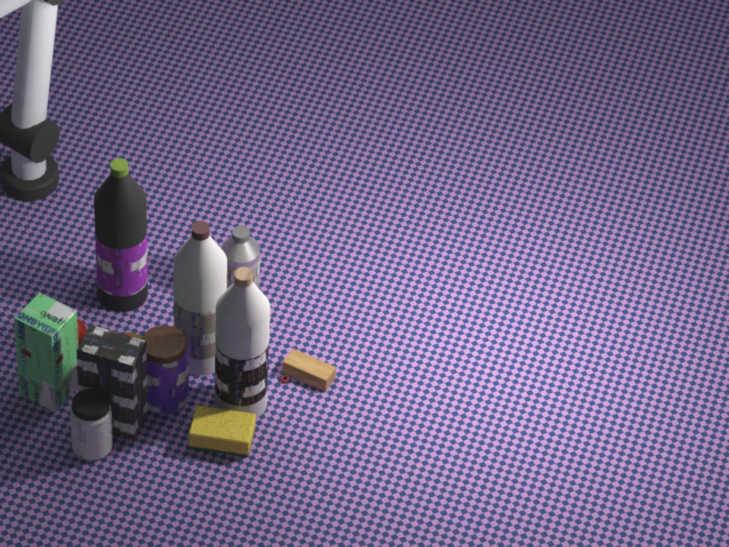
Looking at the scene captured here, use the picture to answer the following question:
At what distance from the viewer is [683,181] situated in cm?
490.9

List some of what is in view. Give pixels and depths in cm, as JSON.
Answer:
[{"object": "jar", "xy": [91, 424], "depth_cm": 431.1}]

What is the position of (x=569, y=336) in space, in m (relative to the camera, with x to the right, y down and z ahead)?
(0.356, 0.110, 4.624)

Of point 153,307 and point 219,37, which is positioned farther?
point 219,37

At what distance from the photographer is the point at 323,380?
449.3 cm

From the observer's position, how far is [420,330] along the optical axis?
461.8 cm

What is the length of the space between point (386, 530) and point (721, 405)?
64.2cm

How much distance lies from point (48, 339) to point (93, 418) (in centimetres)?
14.8

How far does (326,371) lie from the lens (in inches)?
177.33

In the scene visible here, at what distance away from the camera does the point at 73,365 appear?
14.541 feet

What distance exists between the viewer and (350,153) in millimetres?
4919

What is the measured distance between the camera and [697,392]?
4.549 m

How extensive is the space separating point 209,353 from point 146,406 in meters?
0.146

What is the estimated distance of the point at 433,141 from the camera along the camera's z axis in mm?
4951

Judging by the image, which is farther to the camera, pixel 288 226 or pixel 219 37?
pixel 219 37

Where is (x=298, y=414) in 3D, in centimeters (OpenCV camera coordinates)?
(-11.0, 23.6, 447.1)

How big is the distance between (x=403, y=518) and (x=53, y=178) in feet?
3.148

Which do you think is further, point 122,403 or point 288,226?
point 288,226
